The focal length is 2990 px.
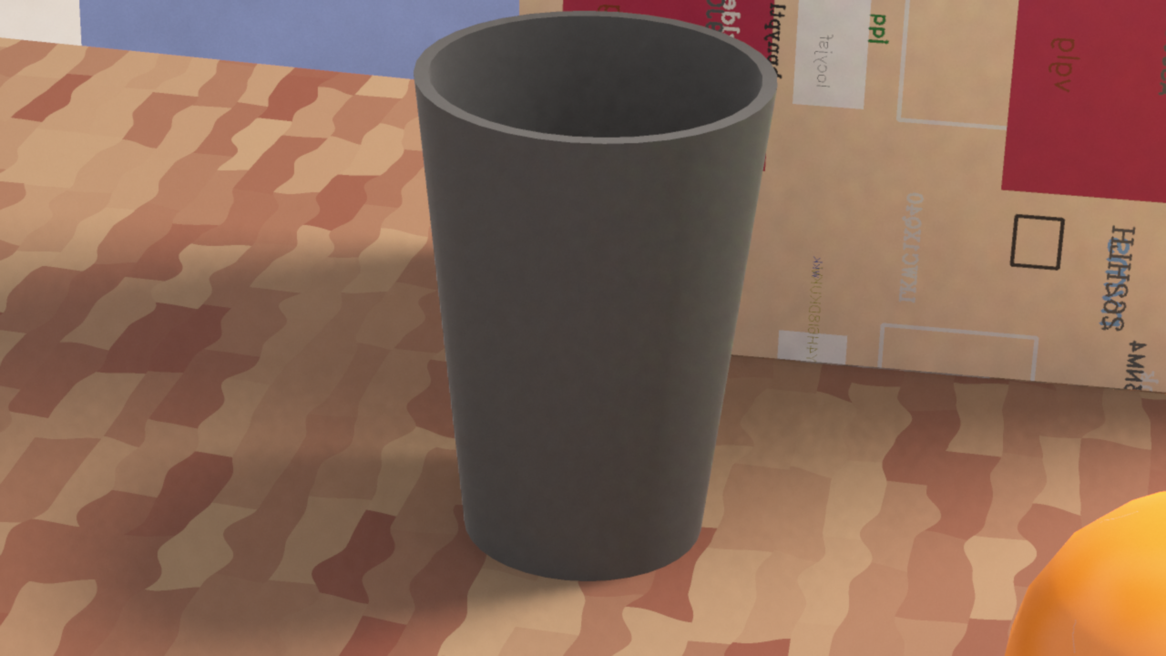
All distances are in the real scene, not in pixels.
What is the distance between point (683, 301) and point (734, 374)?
120 mm

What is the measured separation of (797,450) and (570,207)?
12.5 cm

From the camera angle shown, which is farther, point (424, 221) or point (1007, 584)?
point (424, 221)

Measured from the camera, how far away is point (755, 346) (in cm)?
71.9

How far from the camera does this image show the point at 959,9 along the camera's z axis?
26.58 inches

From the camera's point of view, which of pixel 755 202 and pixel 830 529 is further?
pixel 830 529

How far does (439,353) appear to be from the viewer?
0.720 metres

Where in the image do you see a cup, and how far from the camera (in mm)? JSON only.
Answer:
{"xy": [589, 274], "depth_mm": 586}

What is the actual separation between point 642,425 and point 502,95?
7.9cm

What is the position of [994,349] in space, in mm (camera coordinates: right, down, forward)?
(98, 5, 710)

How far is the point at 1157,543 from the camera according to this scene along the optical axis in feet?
1.673

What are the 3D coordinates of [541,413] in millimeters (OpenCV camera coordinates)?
(-8, 17, 605)

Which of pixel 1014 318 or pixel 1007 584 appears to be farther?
pixel 1014 318

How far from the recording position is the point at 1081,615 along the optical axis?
1.666 ft

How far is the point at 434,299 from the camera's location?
74.7cm

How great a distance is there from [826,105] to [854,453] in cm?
8.1

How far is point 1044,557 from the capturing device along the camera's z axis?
2.098 ft

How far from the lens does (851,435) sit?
687 mm
